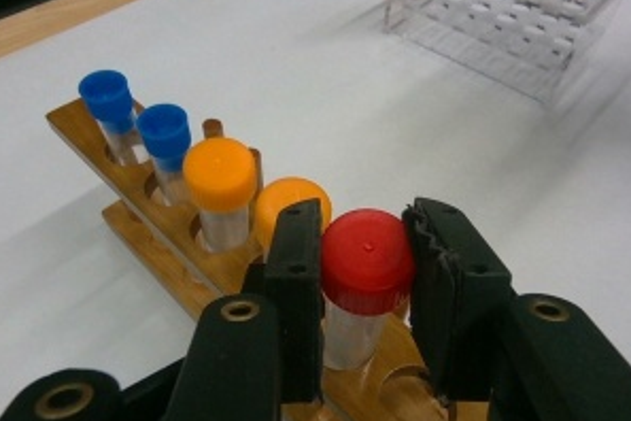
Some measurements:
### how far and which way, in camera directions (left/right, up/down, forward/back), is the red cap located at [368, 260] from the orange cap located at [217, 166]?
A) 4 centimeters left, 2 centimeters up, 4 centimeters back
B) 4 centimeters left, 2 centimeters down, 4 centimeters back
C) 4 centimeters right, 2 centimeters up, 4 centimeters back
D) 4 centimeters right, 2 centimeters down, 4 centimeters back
D) 4 centimeters right, 2 centimeters down, 4 centimeters back

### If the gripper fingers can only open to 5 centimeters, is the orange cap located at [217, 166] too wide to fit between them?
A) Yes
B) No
B) No

